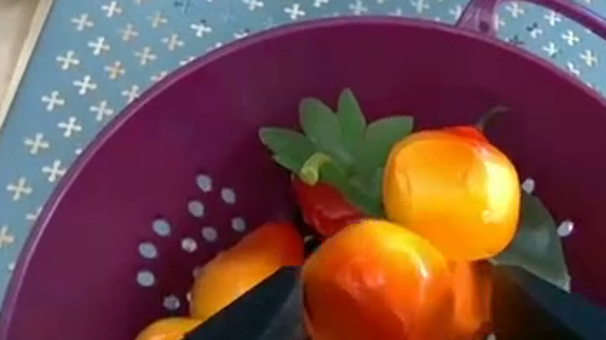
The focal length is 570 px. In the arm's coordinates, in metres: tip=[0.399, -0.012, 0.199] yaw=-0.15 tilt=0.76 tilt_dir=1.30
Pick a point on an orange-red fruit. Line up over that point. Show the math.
Orange-red fruit: pixel (377, 307)
Where the gripper would land: (411, 295)
Gap right in the picture ≈ -0.007 m
Gap up in the picture ≈ -0.004 m
Picture right, in the arm's axes = (cos(yaw), sin(yaw)) = (cos(-0.15), sin(-0.15)) = (0.989, -0.149)
Picture up, in the arm's axes = (-sin(yaw), cos(yaw)) = (0.149, 0.989)
Move = gap right · picture right + gap up · picture up = -0.007 · (0.989, -0.149) + (-0.004) · (0.149, 0.989) = (-0.008, -0.003) m
Target = tip + move = (0.399, -0.012) + (-0.008, -0.003) = (0.391, -0.015) m
Length of the move = √((-0.008)² + (-0.003)²) = 0.009 m
Lined up to begin with (within 0.02 m)? 0.009 < 0.02, so yes
